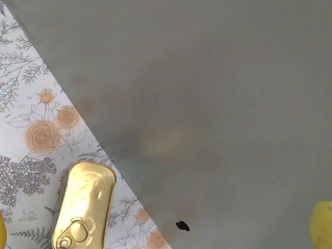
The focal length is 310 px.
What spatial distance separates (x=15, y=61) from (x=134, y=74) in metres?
0.208

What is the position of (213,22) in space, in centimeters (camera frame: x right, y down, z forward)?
(2.8, -6.2, 18.3)

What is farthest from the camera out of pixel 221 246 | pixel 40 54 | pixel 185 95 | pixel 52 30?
pixel 40 54

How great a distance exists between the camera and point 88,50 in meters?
0.305

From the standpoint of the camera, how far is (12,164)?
1.143 ft

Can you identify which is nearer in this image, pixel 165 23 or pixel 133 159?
pixel 165 23

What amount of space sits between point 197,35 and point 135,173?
0.220m

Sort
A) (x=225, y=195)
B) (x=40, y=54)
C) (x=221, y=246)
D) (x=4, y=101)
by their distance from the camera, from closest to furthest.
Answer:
(x=225, y=195) → (x=221, y=246) → (x=4, y=101) → (x=40, y=54)

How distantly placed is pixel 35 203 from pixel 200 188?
195 millimetres

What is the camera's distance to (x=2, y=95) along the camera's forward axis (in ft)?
1.197

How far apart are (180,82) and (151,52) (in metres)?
0.033

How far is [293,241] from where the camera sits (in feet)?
0.771

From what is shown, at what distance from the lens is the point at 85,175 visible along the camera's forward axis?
336 mm

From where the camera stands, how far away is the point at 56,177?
14.48 inches

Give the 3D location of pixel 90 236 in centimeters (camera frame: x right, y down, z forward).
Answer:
(-7.9, 11.7, 32.2)

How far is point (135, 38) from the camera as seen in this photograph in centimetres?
24.3

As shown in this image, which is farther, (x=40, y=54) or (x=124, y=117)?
(x=40, y=54)

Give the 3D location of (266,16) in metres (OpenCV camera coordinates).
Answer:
(0.052, -0.057, 0.159)

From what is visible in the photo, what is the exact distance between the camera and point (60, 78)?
38.9 centimetres

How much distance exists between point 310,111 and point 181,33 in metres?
0.094

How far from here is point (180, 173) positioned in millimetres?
300

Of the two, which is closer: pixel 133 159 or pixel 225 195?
pixel 225 195
